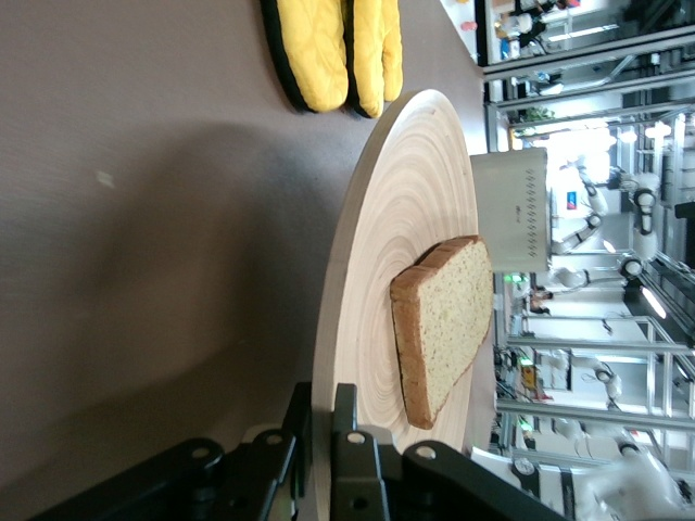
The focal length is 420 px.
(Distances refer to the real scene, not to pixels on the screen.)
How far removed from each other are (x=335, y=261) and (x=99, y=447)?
110 millimetres

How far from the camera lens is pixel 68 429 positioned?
14.3 cm

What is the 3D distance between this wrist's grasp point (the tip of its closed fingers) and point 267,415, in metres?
0.097

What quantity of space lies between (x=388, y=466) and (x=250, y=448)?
3.8cm

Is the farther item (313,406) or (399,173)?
(399,173)

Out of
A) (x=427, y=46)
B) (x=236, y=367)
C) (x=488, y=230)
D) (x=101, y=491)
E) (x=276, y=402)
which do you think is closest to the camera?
(x=101, y=491)

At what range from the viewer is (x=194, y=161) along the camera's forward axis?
0.200m

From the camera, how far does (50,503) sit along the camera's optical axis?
13.7 cm

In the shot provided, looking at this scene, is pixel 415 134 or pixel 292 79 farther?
pixel 292 79

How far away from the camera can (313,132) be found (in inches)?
12.24

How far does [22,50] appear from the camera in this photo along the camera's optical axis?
0.436 ft

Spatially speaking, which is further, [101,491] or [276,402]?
[276,402]

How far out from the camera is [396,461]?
0.379 feet

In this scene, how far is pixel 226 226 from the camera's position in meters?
0.220

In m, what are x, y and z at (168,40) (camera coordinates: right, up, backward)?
(-0.082, 0.101, -0.187)

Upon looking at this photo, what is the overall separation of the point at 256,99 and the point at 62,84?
118 millimetres

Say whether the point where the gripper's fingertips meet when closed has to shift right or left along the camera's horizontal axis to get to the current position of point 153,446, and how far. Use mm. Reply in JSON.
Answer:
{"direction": "left", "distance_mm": 72}

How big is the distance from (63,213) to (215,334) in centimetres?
9.1

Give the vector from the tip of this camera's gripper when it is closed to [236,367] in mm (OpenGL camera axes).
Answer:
(-51, 8, -60)

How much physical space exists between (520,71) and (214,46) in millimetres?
1353

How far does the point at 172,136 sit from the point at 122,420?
0.398 ft

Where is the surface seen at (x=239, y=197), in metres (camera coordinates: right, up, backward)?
(-0.061, 0.037, -0.230)

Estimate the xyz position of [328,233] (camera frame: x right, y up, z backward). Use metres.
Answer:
(-0.018, 0.024, -0.329)

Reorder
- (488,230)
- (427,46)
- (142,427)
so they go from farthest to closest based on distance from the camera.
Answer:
(488,230) → (427,46) → (142,427)

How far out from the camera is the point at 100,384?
15.4 cm

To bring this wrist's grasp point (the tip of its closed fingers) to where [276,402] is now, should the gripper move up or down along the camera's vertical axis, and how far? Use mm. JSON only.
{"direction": "down", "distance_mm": 22}

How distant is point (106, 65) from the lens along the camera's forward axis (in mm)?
159
